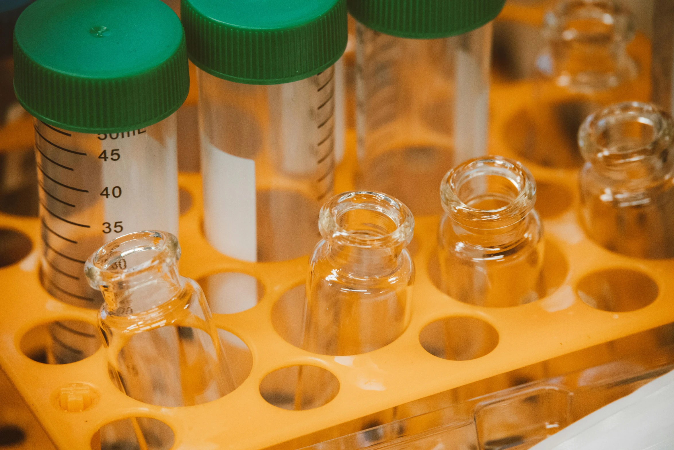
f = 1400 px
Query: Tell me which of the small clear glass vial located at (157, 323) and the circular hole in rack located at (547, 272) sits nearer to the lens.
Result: The small clear glass vial is the nearer one.
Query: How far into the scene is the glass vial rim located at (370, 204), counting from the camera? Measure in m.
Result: Maybe 0.298 metres.
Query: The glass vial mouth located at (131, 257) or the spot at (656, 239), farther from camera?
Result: The spot at (656, 239) is deeper.
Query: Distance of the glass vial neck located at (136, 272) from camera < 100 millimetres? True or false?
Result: false
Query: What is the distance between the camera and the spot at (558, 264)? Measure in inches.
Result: Maybe 13.0 inches.
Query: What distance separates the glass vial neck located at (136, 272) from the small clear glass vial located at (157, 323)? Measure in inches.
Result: Roughly 0.7 inches in a straight line.
